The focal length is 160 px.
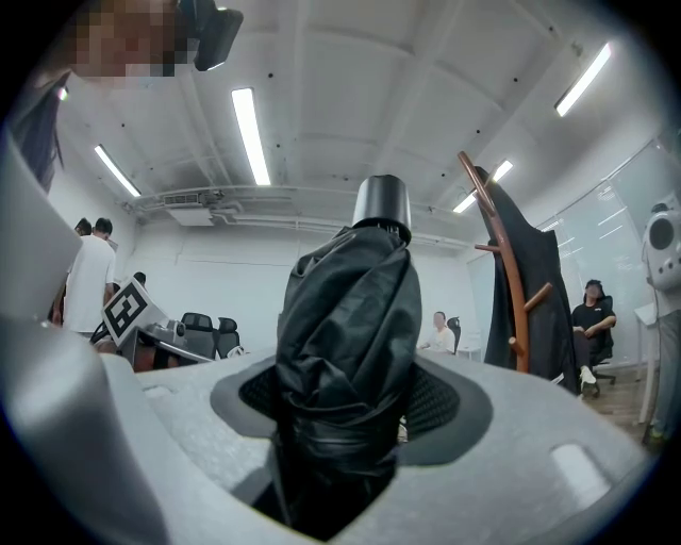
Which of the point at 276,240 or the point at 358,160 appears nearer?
the point at 358,160

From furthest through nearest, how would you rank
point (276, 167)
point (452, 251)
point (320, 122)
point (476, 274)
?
1. point (452, 251)
2. point (476, 274)
3. point (276, 167)
4. point (320, 122)

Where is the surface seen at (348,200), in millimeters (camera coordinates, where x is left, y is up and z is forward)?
(-108, 1365, 3104)

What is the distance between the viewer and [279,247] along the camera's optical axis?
2.920m

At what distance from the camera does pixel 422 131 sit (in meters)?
1.951

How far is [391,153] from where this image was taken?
7.907 ft

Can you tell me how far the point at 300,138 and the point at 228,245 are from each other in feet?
7.682

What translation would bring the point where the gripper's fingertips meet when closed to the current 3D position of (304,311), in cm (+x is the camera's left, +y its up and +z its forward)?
(1.4, 3.0, -2.3)

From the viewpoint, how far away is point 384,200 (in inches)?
4.27

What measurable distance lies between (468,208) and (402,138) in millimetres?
2078

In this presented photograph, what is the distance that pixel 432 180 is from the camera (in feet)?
9.368

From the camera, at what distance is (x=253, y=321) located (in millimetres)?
2403

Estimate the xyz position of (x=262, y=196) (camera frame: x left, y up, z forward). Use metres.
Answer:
(1.551, 1.386, 2.766)

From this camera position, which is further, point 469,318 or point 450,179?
point 469,318

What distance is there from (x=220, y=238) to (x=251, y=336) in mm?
2023

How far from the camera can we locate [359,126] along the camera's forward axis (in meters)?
1.986

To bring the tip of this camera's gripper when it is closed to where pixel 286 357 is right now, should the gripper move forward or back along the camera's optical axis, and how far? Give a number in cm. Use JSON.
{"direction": "back", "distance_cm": 2.6}

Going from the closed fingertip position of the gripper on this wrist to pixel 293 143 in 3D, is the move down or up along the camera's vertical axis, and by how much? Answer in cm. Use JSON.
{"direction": "up", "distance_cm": 205.7}

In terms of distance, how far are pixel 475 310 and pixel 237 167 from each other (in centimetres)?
565.5

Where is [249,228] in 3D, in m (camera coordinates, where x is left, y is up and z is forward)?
(1.886, 0.811, 2.945)

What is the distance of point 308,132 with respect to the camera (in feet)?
6.709

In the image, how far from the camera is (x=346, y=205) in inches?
127.32

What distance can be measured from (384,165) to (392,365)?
331.3 cm

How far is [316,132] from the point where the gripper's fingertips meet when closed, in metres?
2.941

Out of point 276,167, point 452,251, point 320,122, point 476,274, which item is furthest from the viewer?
point 452,251

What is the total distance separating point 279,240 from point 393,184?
316.3cm
